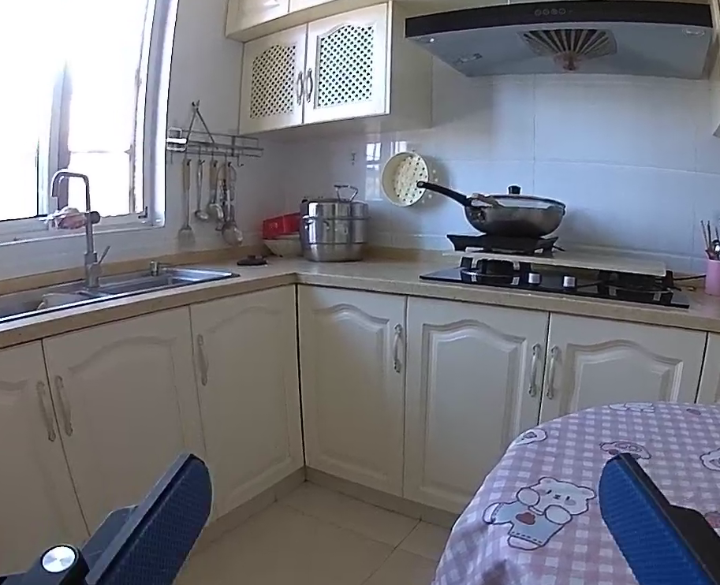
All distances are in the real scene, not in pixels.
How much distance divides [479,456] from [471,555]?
0.94 metres

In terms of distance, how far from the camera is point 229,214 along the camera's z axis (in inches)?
79.71

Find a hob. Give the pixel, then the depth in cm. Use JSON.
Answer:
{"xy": [554, 281], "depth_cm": 125.8}

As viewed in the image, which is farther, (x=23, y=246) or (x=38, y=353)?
(x=23, y=246)

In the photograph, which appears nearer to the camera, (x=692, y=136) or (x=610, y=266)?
(x=610, y=266)

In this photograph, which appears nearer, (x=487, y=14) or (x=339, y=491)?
(x=487, y=14)

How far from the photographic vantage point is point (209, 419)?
1.32 metres

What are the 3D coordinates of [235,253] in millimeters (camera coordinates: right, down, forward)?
(-541, -172, 2071)

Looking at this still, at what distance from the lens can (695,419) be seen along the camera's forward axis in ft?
1.93

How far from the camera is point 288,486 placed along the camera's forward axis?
1638mm

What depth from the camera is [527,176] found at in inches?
65.99

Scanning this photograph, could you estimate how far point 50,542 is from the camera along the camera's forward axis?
87.8 cm

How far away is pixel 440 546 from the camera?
4.361 feet

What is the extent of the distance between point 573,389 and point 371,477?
0.75 metres

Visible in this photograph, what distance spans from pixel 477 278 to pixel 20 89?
5.595 ft

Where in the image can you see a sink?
[80, 296]

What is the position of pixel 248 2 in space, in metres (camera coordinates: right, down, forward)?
(-0.493, -1.227, 1.773)

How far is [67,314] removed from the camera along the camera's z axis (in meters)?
0.94

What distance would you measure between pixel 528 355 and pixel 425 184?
55.2cm
